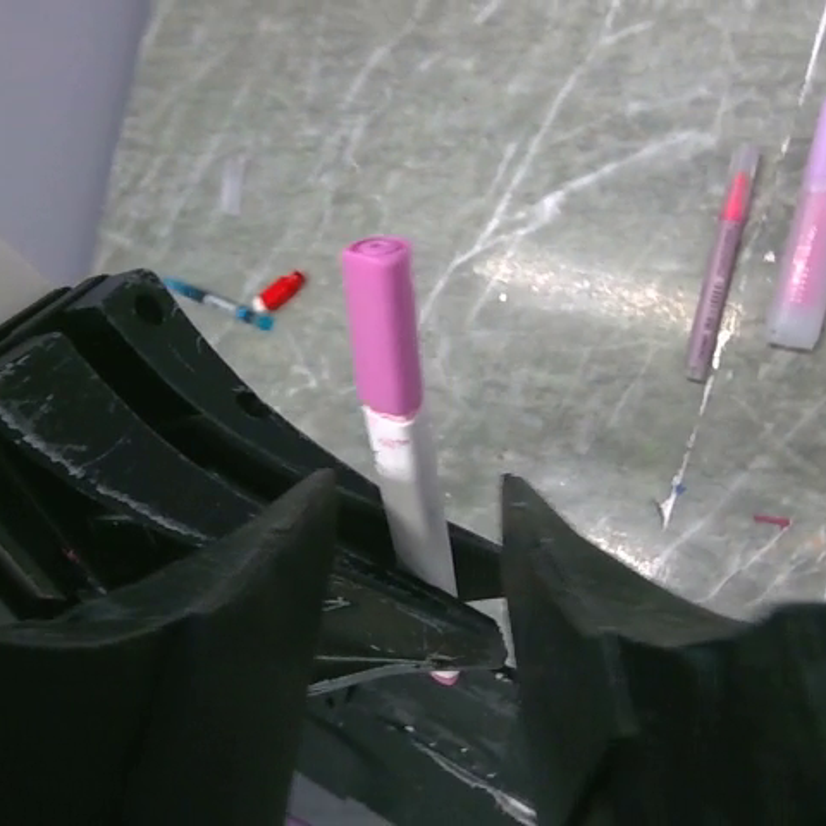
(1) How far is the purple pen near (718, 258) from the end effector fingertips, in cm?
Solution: roughly 25.7 centimetres
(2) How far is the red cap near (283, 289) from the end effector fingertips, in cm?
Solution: roughly 34.6 centimetres
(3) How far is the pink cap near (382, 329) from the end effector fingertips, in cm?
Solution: roughly 4.4 centimetres
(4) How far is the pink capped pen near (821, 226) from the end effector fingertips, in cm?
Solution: roughly 26.6 centimetres
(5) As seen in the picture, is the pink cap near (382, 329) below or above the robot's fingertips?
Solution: above
